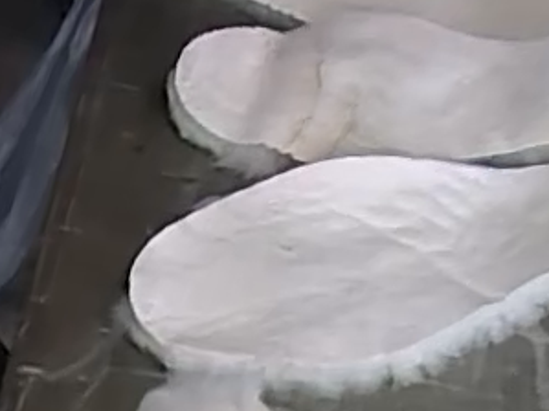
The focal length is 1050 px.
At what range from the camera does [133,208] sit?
18.01 inches

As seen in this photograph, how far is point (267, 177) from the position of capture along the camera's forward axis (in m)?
0.461

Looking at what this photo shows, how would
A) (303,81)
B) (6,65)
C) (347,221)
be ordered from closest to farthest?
(347,221), (303,81), (6,65)

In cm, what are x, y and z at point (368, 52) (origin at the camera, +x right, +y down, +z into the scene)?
(4.6, -7.5, 52.0)

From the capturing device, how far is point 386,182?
1.547ft

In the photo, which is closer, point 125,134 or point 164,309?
point 164,309

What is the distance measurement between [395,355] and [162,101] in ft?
0.547

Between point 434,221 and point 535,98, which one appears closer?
point 434,221

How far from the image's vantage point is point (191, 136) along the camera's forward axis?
480mm

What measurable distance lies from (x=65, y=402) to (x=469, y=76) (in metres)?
0.259

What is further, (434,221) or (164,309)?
(434,221)

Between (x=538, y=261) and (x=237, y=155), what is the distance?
140 mm

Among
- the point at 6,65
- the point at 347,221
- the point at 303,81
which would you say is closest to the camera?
the point at 347,221

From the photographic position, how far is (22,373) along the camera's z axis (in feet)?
1.286

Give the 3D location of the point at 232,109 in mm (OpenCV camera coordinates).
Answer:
(-20, -45, 487)

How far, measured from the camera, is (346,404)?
41.3 centimetres

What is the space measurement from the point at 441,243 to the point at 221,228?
0.098 m

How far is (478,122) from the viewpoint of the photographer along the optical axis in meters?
0.509

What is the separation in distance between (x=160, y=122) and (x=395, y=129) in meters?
0.109

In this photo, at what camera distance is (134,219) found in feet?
1.489

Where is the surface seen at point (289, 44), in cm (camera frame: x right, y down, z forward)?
(0.7, -7.9, 52.1)

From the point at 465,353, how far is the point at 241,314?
0.096 metres

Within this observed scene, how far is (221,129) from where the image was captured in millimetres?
479
